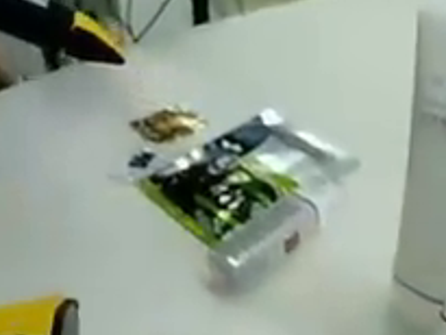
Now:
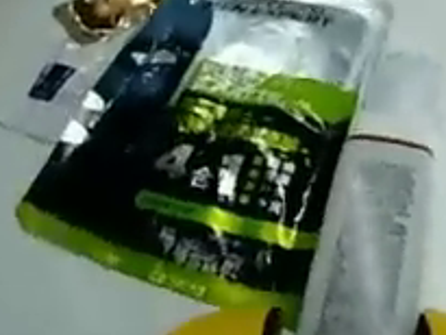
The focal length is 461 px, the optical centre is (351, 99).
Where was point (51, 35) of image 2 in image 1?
[132, 137]
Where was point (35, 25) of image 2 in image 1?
[119, 129]
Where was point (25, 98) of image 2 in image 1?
[123, 166]
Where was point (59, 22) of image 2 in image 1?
[136, 130]
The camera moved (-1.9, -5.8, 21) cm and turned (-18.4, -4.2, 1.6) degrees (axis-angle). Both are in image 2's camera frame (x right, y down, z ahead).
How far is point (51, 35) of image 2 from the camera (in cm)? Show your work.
In image 1: (132, 137)
Lens distortion: too large to triangulate
Depth ≈ 21.6 cm
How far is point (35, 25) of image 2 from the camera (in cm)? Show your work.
In image 1: (119, 129)
Lens distortion: too large to triangulate
Depth ≈ 22.5 cm
